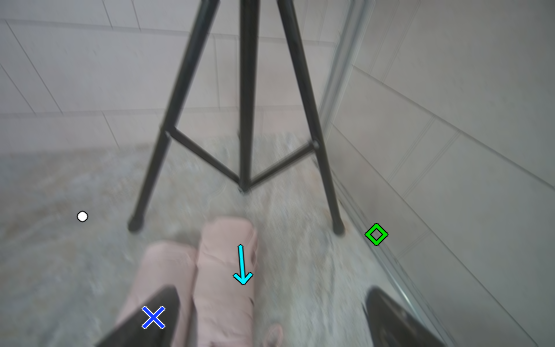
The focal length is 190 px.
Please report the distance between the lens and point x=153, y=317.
7.5 cm
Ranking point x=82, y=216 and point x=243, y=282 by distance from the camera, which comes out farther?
Point x=82, y=216
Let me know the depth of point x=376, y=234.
38.2 cm
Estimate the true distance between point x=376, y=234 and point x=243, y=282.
28.7 cm
